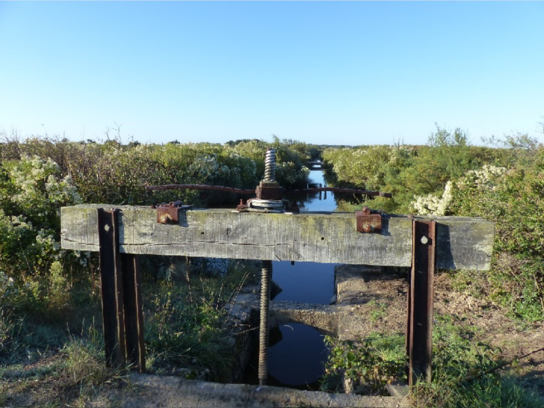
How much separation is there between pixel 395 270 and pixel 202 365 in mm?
6862

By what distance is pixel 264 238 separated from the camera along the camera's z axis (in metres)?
2.86

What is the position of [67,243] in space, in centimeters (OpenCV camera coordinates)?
(-171, 33, 319)

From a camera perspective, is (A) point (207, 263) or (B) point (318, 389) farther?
(A) point (207, 263)

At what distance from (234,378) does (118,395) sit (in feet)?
10.0

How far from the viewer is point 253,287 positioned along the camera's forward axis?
8.70 m

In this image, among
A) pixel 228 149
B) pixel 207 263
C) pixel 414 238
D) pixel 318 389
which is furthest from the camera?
pixel 228 149

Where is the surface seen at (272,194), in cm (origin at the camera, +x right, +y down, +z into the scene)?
(0, -7, 296)

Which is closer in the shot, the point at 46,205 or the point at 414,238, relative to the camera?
the point at 414,238

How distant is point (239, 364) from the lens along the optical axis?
6215 millimetres

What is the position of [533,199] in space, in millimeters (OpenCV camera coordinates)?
(4589, -71, 6668)

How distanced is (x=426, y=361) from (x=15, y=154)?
11472mm

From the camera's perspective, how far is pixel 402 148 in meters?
24.5

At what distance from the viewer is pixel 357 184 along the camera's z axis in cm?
2680

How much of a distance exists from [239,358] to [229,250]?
3931 mm

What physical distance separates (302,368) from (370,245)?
19.0 feet

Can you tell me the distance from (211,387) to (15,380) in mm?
1801

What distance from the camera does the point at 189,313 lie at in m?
5.94

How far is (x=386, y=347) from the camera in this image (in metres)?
5.17

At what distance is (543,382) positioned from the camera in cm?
434

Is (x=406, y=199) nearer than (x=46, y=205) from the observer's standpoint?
No

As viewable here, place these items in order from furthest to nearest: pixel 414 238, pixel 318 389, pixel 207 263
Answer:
pixel 207 263, pixel 318 389, pixel 414 238

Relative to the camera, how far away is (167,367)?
173 inches
